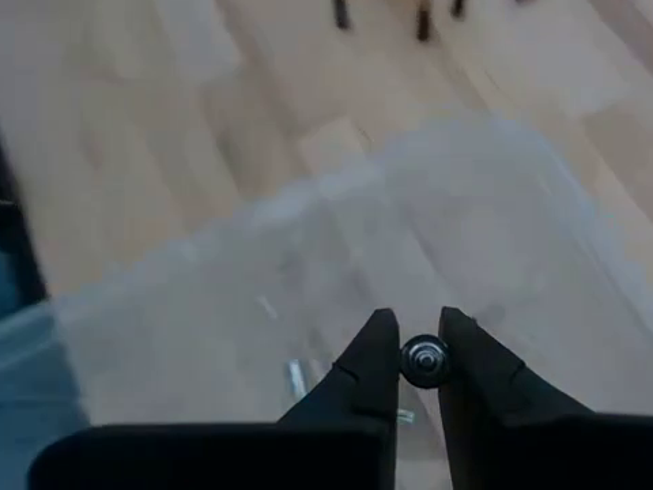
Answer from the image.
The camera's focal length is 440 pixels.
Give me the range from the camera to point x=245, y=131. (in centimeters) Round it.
33 cm
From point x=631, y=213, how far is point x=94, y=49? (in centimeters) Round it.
42 cm
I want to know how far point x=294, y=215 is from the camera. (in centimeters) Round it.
31 cm
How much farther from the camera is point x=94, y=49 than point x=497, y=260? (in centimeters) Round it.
9 cm
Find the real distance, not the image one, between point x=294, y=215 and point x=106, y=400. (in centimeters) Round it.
17 cm
